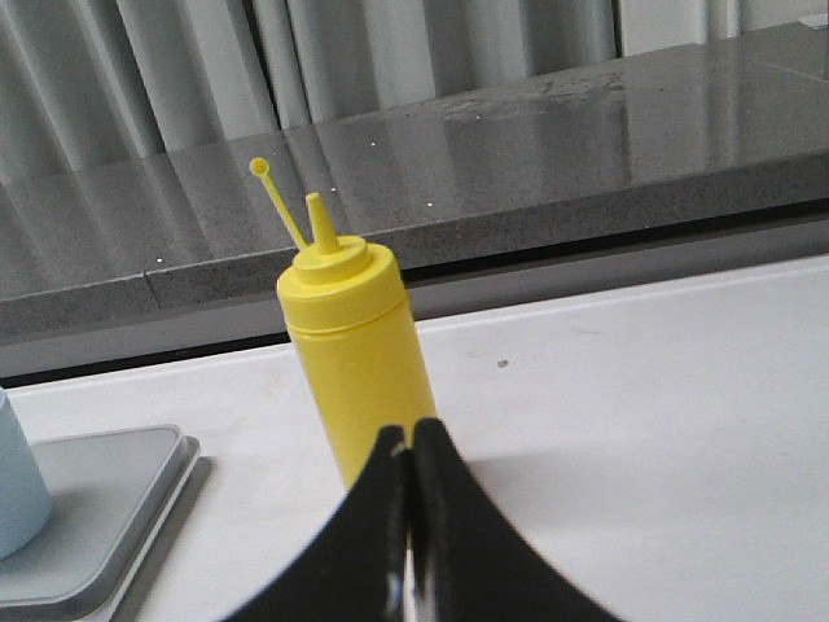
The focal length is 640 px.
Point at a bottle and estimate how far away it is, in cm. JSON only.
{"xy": [343, 297], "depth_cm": 30.0}
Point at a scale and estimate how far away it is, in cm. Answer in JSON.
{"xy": [113, 482], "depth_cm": 41.8}
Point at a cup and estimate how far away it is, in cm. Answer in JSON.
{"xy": [23, 495], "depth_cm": 37.9}
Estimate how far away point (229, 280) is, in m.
0.58
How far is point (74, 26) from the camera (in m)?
1.11
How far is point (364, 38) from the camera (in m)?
1.12
